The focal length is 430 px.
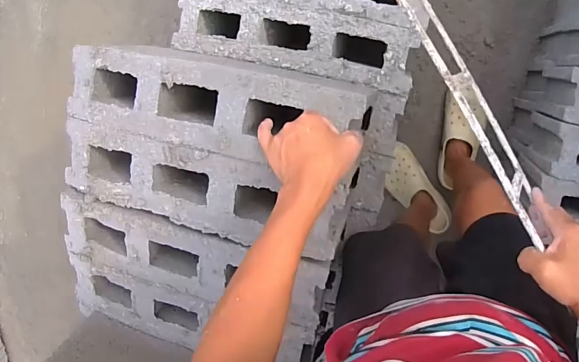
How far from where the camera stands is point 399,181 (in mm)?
1092

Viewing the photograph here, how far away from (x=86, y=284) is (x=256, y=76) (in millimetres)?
445

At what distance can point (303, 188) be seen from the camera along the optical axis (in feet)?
1.258

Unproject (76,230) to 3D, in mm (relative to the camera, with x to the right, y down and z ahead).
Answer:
(-330, 70, 588)

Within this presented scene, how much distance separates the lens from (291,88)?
44.5 centimetres

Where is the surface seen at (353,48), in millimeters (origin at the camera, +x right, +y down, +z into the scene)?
(117, -260, 807)

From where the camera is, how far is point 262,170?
485 mm

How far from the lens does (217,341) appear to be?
29.2 centimetres

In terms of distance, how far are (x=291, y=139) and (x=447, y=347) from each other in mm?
242

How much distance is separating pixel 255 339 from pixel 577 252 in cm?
28.5

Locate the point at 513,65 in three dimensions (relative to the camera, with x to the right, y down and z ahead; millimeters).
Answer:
(567, -308, 968)

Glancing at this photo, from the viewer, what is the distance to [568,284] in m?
0.303

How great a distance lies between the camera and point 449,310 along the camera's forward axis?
1.217ft

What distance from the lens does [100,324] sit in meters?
0.624

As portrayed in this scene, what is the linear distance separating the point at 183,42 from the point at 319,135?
0.397m

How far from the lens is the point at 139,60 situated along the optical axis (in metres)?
0.489
